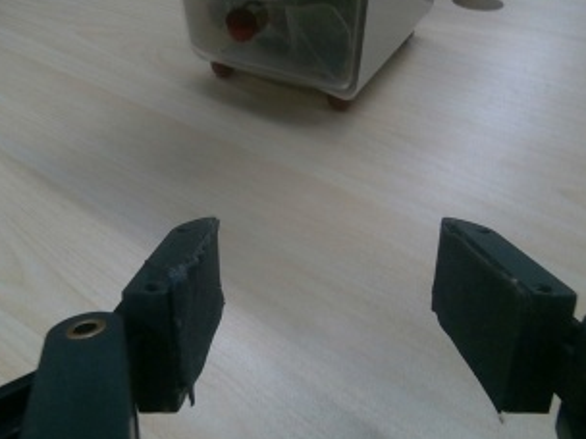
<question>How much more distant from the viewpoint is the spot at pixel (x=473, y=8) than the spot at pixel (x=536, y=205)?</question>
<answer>0.188 m</answer>
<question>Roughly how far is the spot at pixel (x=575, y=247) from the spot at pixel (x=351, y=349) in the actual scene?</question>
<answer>0.118 m</answer>
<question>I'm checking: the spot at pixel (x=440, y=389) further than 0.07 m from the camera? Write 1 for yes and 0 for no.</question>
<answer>1</answer>
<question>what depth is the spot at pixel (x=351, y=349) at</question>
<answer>0.156 m</answer>
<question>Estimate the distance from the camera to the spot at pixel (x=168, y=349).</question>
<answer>0.070 m</answer>
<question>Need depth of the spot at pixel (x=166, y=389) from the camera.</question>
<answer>0.072 m</answer>
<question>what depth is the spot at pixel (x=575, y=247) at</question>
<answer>0.191 m</answer>
